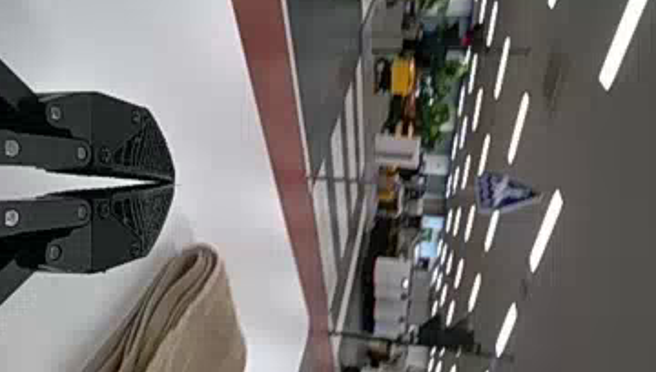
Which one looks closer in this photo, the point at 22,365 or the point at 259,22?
the point at 22,365

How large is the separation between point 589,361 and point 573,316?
513mm

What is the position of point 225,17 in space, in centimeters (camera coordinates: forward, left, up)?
(43.0, 11.5, 18.7)

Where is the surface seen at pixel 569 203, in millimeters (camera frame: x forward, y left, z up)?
(4549, -2696, -194)

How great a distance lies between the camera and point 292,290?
2.539 ft

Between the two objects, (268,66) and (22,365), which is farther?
(268,66)

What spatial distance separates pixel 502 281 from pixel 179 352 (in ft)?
22.22

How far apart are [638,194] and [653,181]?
0.21 meters

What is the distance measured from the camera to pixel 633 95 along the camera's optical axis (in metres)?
3.49

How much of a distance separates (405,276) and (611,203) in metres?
5.08

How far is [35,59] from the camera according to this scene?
8.56 inches

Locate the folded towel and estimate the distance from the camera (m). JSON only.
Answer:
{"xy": [199, 340], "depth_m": 0.362}

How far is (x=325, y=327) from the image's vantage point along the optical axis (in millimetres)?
5323

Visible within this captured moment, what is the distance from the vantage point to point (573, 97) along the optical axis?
184.93 inches

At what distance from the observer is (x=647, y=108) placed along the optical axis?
10.716 ft

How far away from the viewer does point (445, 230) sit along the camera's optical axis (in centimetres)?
923.8

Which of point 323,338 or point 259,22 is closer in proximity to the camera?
point 259,22

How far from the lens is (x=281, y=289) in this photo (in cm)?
70.4
